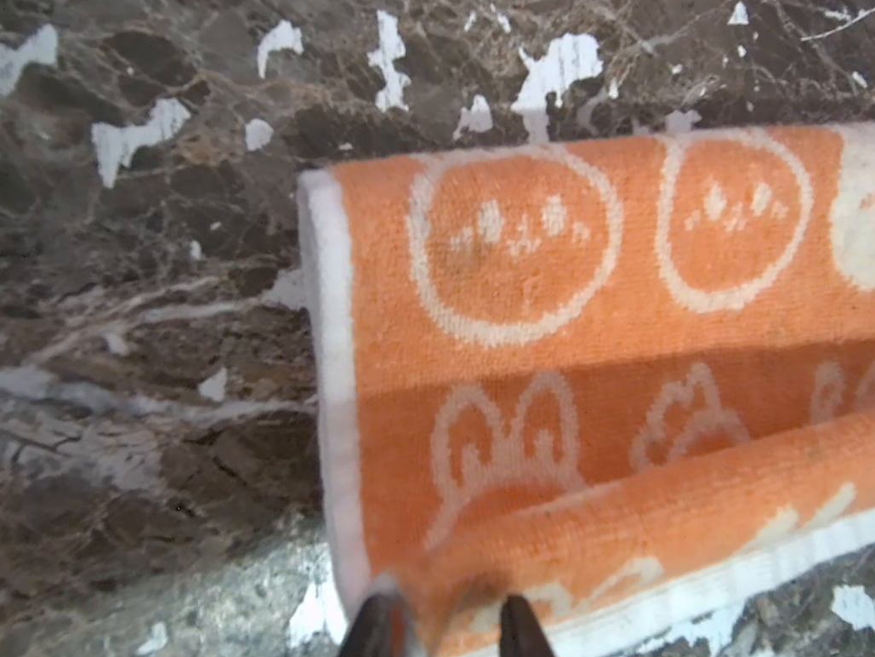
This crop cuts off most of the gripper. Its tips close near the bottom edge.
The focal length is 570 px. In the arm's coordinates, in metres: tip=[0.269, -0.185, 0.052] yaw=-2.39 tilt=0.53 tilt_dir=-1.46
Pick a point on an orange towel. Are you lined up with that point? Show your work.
Orange towel: at (681, 365)
Going straight down, the gripper lands at: (436, 635)
Error right in the picture ~ 0.077 m
Error up in the picture ~ 0.034 m
Picture right, in the arm's axes = (cos(yaw), sin(yaw)) = (cos(-2.39), sin(-2.39)) = (-0.731, -0.683)
Picture up, in the arm's axes = (-sin(yaw), cos(yaw)) = (0.683, -0.731)
Move = error right * picture right + error up * picture up = 0.077 * (-0.731, -0.683) + 0.034 * (0.683, -0.731) = (-0.033, -0.077) m
Target = tip + move = (0.269, -0.185) + (-0.033, -0.077) = (0.236, -0.262) m
Length of the move = sqrt((-0.033)**2 + (-0.077)**2) = 0.084 m
Lined up (within 0.02 m)? 0.084 >= 0.02, so no
